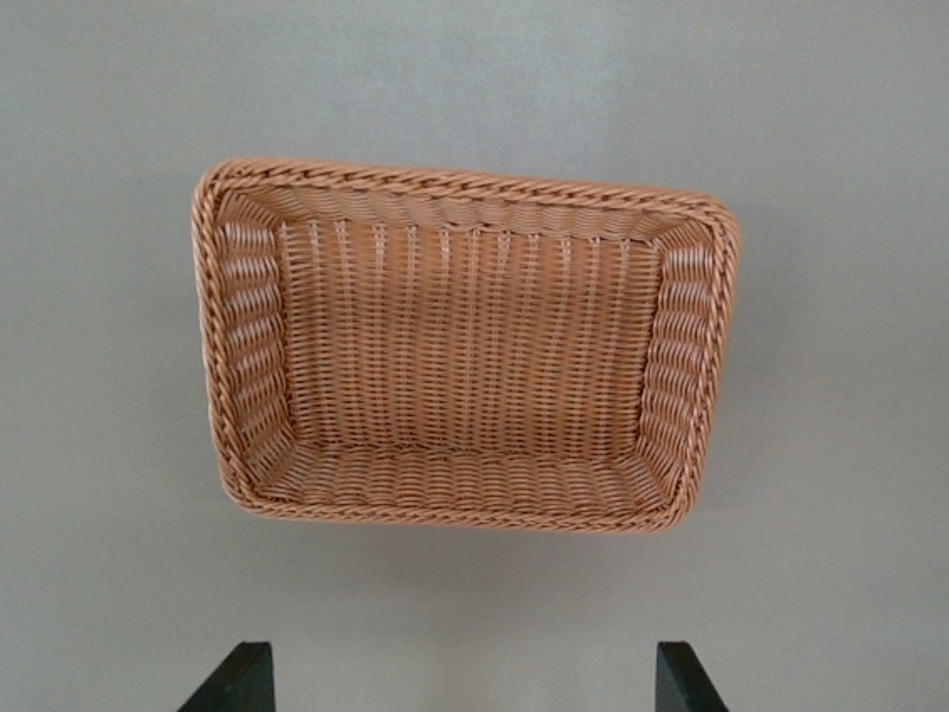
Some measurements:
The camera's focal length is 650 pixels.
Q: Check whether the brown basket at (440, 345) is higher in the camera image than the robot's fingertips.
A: Yes.
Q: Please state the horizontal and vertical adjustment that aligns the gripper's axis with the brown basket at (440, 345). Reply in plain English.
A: In gripper coordinates, pointing the fingers straight at the brown basket at (440, 345) calls for a shift of 40 mm left and 82 mm up.
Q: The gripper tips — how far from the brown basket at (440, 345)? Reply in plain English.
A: Straight-line range from the fingertips to the brown basket at (440, 345): 343 mm.
